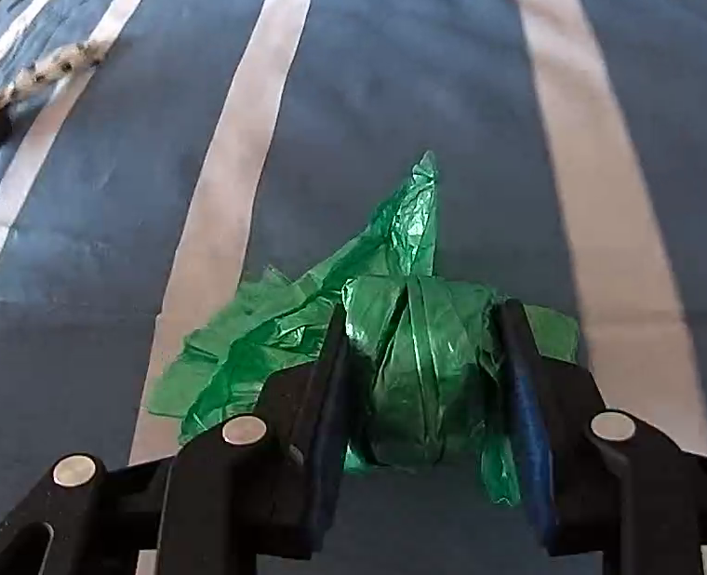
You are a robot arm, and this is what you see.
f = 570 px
what's the gap in depth from the spot at pixel (534, 442) to the spot at pixel (509, 103)

11.3 cm

the depth at the spot at pixel (603, 41)?

19.8 cm

Estimate how far the spot at pixel (534, 442) lies from the spot at pixel (603, 41) in the physical scene.

18.4 cm

distance from camera to the spot at pixel (380, 401)?

10.5 cm

How far into the scene is the spot at pixel (94, 100), counting from the camera?

26.9 cm

Depth estimate for the spot at pixel (257, 319), please.

14.7 cm

